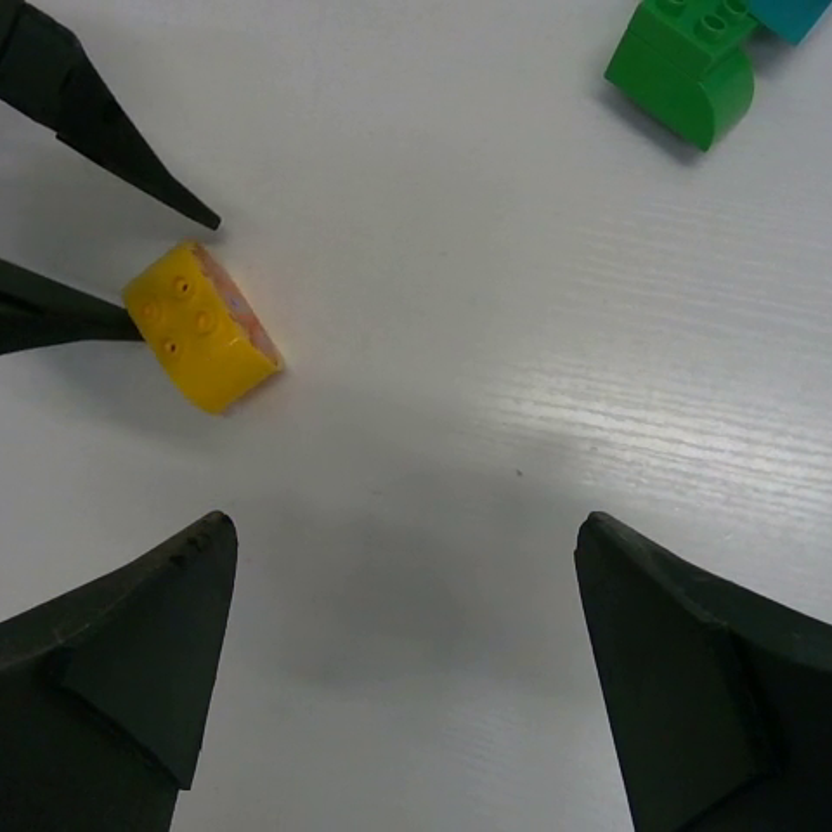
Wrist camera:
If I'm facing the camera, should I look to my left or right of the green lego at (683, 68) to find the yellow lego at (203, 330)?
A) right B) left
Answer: A
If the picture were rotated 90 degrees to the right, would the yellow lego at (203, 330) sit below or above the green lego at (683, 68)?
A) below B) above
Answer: B
